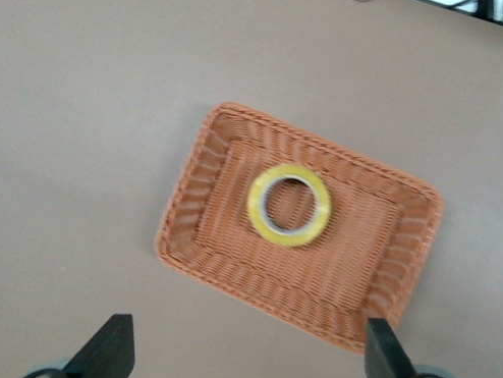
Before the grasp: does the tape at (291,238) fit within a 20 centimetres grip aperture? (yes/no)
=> Yes.
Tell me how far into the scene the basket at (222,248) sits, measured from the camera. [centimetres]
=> Roughly 60.0 centimetres.
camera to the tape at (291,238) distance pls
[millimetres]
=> About 561 millimetres.
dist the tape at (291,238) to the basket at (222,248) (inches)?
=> It's about 4.4 inches.
